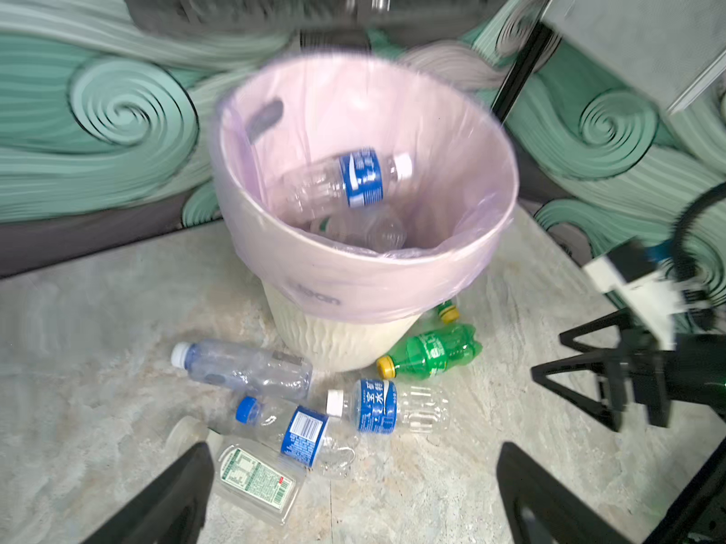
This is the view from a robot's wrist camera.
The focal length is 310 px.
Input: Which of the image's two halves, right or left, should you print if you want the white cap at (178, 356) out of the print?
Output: right
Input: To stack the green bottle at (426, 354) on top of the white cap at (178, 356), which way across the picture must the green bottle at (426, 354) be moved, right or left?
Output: left
